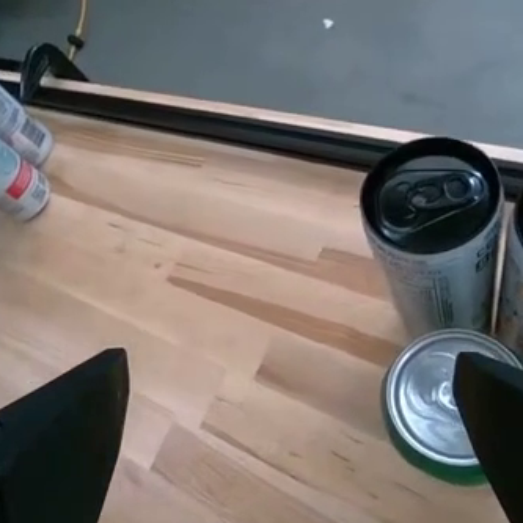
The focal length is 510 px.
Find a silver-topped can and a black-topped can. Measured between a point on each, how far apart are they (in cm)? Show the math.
Silver-topped can: at (426, 429), depth: about 19.3 cm
Black-topped can: at (432, 182), depth: about 20.5 cm
Gap across the image: about 9.7 cm
Depth gap = 20.5 - 19.3 = 1.2 cm
Straight-line distance = sqrt(gap across the image^2 + depth gap^2) = sqrt(9.7^2 + 1.2^2) = 9.8 cm
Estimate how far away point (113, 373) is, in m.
0.09
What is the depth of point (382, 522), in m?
0.30
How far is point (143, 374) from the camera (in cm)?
40.2
